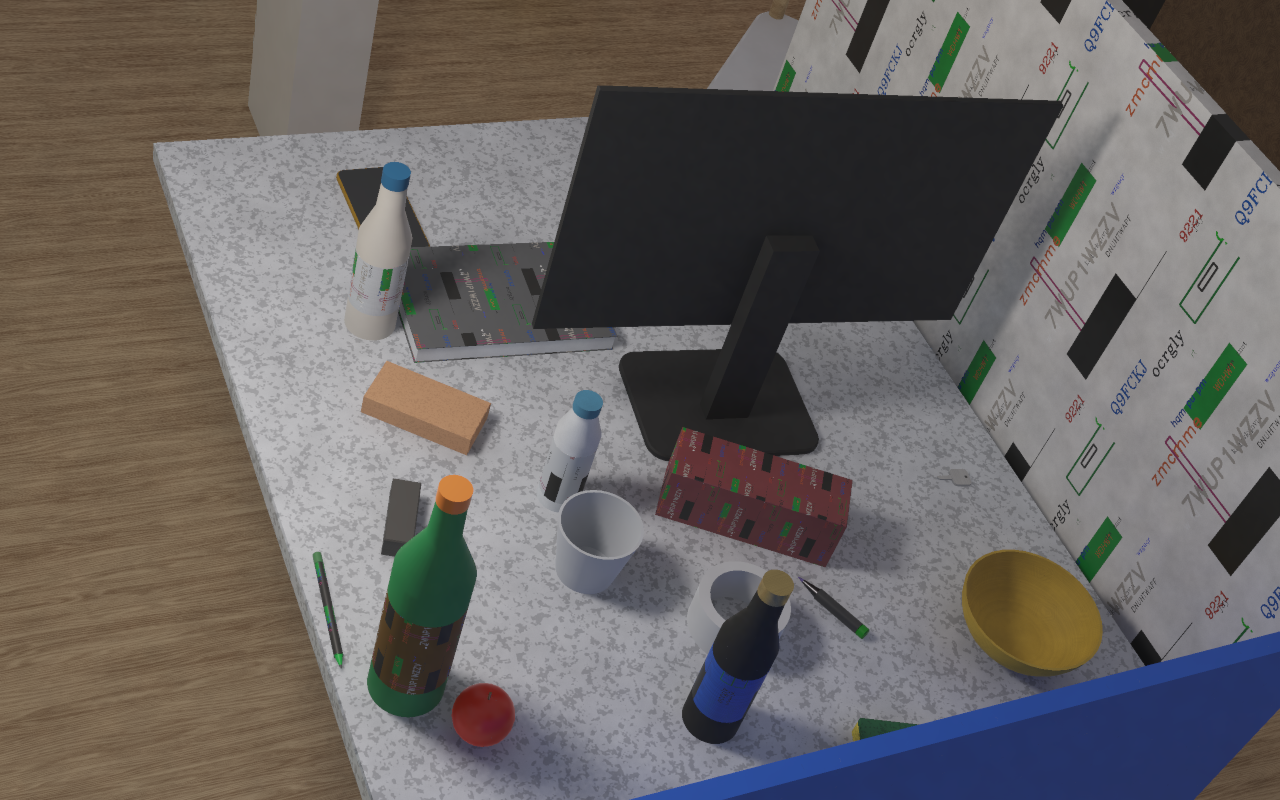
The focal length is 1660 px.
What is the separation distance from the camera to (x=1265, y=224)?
1646 millimetres

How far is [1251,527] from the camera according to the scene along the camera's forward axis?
1.714 metres

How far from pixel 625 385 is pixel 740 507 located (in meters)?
0.242

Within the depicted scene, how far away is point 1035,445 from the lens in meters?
2.009

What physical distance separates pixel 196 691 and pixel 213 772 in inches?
5.17

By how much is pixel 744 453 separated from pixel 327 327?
19.93 inches

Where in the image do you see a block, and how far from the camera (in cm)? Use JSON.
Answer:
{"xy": [400, 515], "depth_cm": 172.6}

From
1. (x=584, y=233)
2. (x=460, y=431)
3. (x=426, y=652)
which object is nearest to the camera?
(x=426, y=652)

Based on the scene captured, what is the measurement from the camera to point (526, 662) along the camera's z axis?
5.484 ft

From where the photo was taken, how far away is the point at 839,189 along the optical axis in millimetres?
1761

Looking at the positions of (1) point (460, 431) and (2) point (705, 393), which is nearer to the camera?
(1) point (460, 431)

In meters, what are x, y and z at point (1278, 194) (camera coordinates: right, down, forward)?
(0.627, -0.202, 1.627)

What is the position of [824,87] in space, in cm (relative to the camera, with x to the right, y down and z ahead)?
(25.9, -43.8, 232.2)

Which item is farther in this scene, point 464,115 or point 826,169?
point 464,115

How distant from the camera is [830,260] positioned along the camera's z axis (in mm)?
1843

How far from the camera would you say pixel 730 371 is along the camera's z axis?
6.235 feet

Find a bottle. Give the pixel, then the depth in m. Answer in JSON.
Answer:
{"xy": [381, 259], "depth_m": 1.835}

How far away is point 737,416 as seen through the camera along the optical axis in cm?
196.8

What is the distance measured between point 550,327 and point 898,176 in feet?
1.338
